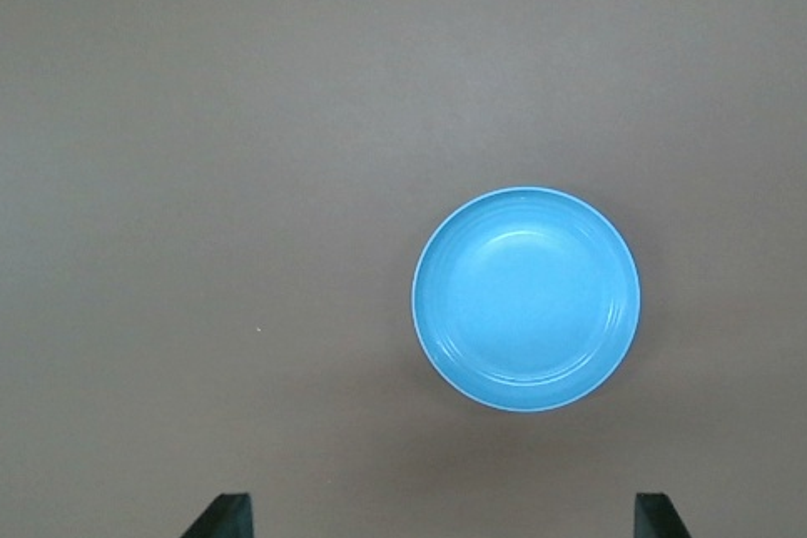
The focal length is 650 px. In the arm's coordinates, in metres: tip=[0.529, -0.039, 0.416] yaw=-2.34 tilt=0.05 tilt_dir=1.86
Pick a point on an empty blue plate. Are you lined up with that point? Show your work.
Empty blue plate: pixel (525, 299)
Going straight down, the gripper lands at: (487, 270)
Error right in the picture ~ 0.034 m
Error up in the picture ~ -0.027 m
Picture right, in the arm's axes = (cos(yaw), sin(yaw)) = (cos(-2.34), sin(-2.34)) = (-0.696, -0.718)
Picture up, in the arm's axes = (-sin(yaw), cos(yaw)) = (0.718, -0.696)
Move = error right * picture right + error up * picture up = 0.034 * (-0.696, -0.718) + (-0.027) * (0.718, -0.696) = (-0.043, -0.006) m
Target = tip + move = (0.529, -0.039) + (-0.043, -0.006) = (0.486, -0.045) m
Distance to move = sqrt((-0.043)**2 + (-0.006)**2) = 0.043 m
Lined up (within 0.02 m)? 0.043 >= 0.02, so no
